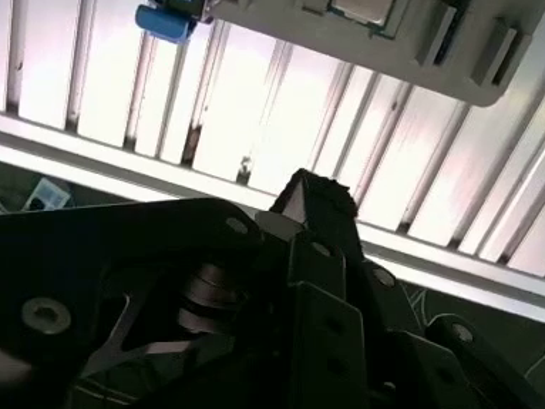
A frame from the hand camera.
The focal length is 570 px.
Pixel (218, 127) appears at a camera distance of 37.9 cm.
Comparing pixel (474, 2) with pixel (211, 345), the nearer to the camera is pixel (211, 345).
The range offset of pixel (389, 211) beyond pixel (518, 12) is 7.4 cm.
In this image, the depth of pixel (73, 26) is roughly 35.5 cm.
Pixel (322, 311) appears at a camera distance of 9.4 cm.
